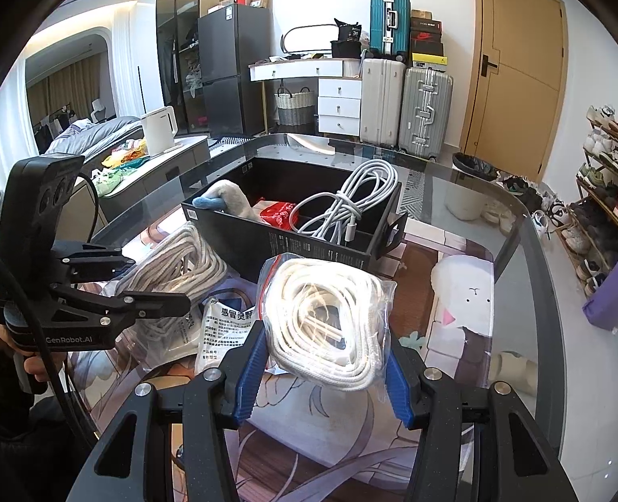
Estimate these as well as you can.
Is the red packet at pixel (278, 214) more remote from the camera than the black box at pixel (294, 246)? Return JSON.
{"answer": true}
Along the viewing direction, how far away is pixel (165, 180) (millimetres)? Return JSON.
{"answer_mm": 898}
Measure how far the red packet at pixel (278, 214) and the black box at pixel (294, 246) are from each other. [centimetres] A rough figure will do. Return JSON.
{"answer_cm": 10}
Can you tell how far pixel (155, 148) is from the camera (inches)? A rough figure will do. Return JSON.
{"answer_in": 37}
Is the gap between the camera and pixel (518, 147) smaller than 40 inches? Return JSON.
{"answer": false}
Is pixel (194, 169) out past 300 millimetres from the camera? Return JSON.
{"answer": true}
